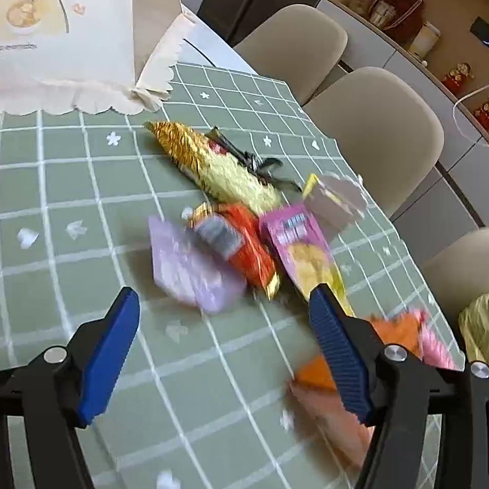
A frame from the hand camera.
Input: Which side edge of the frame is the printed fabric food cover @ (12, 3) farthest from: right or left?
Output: right
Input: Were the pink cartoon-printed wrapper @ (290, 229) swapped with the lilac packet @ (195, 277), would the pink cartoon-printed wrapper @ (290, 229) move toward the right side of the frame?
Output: no
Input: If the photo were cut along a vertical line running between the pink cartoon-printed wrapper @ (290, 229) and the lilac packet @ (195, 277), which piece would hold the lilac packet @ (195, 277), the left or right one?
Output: left
